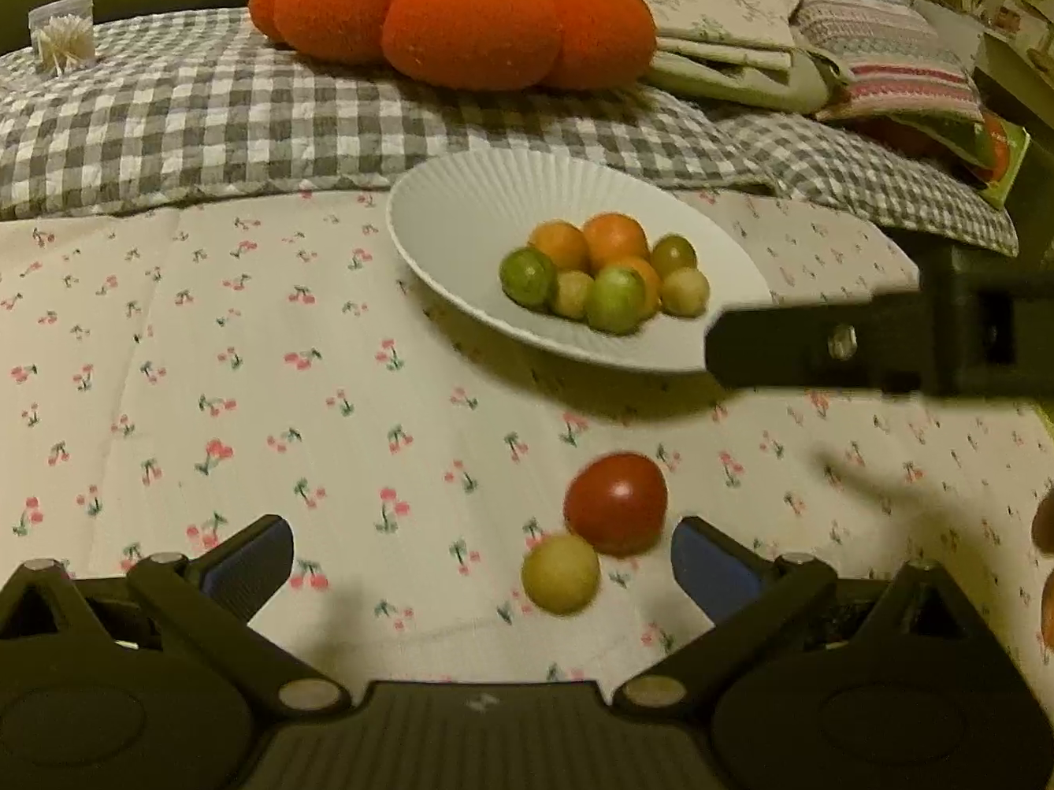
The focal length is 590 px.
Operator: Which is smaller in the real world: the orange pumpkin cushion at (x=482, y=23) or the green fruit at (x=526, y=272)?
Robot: The green fruit.
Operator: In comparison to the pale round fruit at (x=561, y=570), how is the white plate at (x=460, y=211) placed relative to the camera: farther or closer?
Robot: Farther.
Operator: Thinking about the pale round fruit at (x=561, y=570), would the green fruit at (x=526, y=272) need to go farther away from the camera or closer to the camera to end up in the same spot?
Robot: Closer.
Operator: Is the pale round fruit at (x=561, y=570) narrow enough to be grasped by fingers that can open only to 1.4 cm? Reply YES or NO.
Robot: NO.
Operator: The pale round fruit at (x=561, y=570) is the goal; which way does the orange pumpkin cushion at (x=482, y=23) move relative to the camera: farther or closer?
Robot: Closer.
